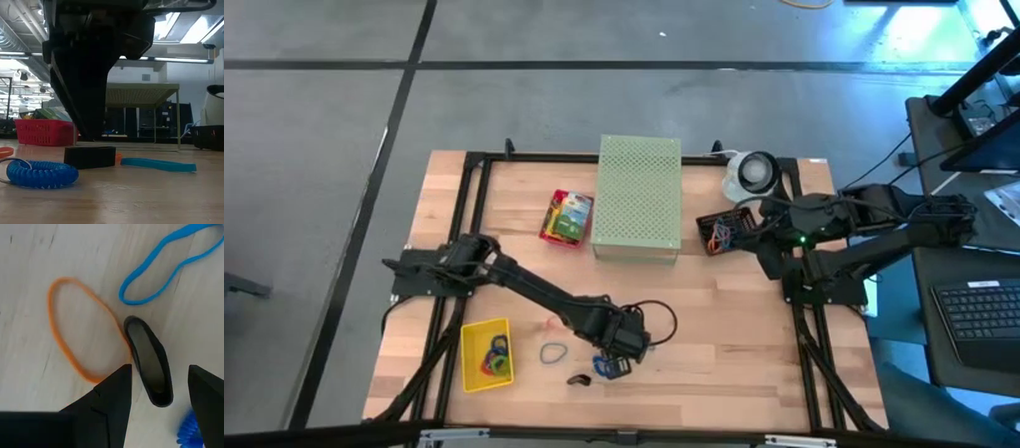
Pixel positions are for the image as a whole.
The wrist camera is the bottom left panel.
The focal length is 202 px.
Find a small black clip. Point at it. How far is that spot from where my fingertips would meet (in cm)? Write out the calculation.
Where the fingertips would meet: pixel (158, 373), depth ~ 11.0 cm
Small black clip: pixel (147, 364), depth ~ 13.2 cm
Forward = object depth - fingertip depth = 13.2 - 11.0 = 2.2 cm
Right of the fingertips ~ -0.5 cm
Down from the fingertips ~ -0.2 cm
Straight-line distance = sqrt(forward**2 + right**2 + down**2) = sqrt(2.2**2 + (-0.5)**2 + (-0.2)**2) = 2.3 cm
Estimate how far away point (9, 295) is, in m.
0.127
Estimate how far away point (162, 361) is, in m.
0.132
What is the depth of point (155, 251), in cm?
12.5
